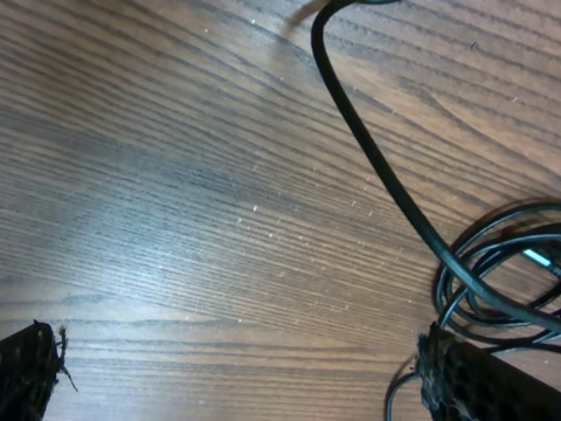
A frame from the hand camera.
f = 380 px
Which would the camera see as farther away: the spot at (x=37, y=350) or the spot at (x=60, y=311)?
1: the spot at (x=60, y=311) 2: the spot at (x=37, y=350)
1
Estimate how far from the lens the spot at (x=475, y=401) is.
1: 1.6 inches 2: 3.2 inches 3: 0.8 inches 4: 6.2 inches
2
Is the spot at (x=500, y=20) farther from the camera than the spot at (x=436, y=273), or is it the other way around?
1: the spot at (x=436, y=273) 2: the spot at (x=500, y=20)
1
